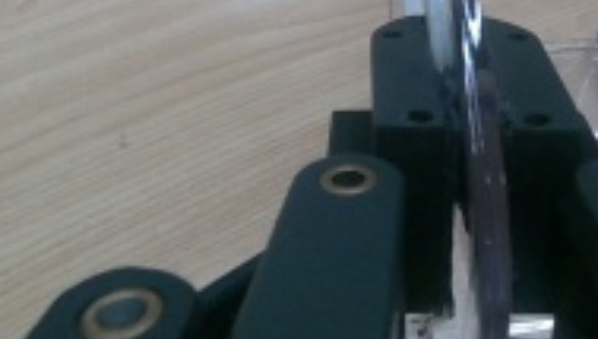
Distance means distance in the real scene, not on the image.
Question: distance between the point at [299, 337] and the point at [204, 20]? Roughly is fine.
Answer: 24 centimetres.

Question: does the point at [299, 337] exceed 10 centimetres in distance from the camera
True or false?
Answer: False.

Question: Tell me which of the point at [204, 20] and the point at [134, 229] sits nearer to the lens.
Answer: The point at [134, 229].

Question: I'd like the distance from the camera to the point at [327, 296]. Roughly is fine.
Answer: 6 centimetres.

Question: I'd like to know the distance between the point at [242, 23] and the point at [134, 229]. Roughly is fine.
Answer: 9 centimetres.

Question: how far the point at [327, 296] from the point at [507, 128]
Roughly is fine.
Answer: 3 centimetres.

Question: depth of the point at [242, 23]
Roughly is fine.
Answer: 28 centimetres.

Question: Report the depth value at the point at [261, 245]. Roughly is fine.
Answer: 23 centimetres.

